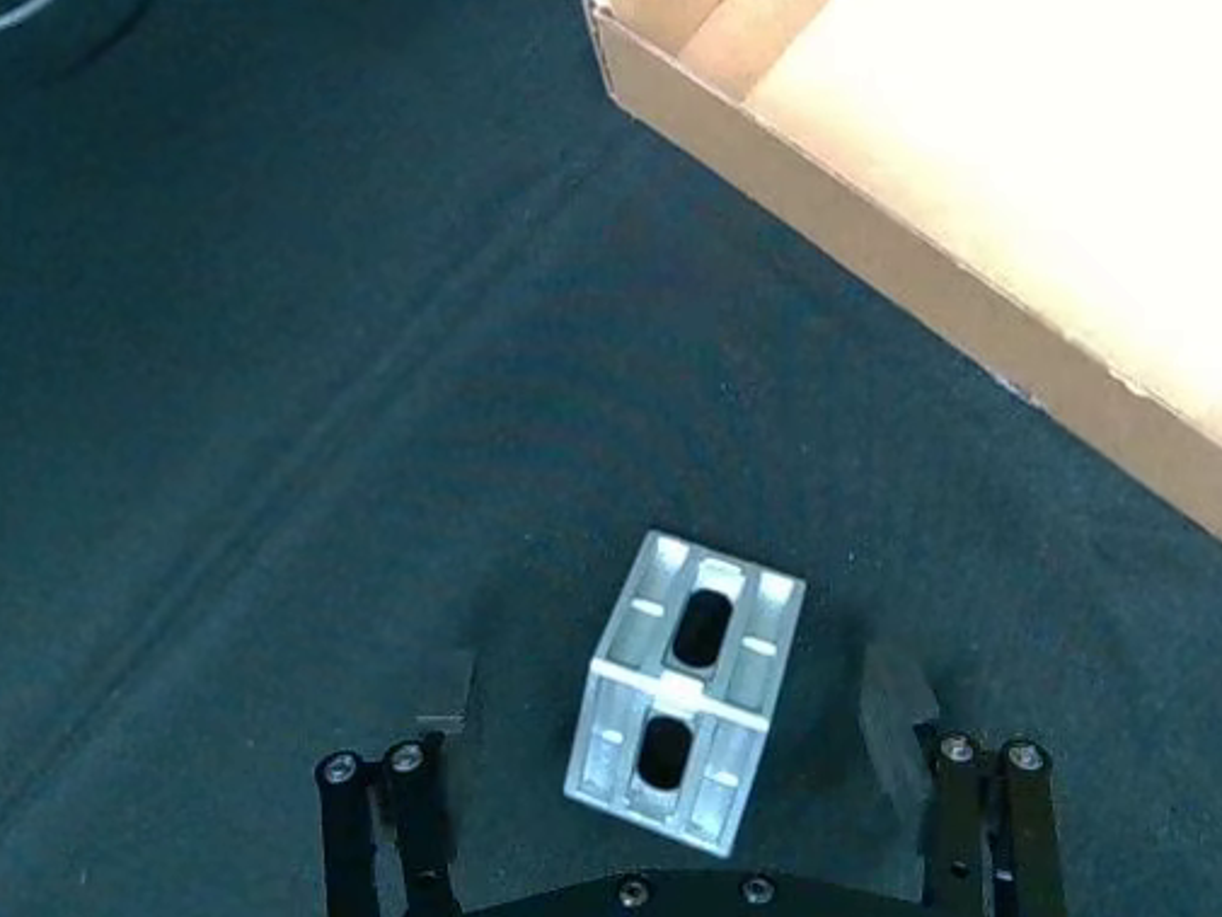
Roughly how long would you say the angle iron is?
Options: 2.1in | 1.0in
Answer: 2.1in
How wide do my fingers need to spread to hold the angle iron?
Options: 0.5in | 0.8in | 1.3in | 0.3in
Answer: 1.3in
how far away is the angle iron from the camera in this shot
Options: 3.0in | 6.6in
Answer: 6.6in
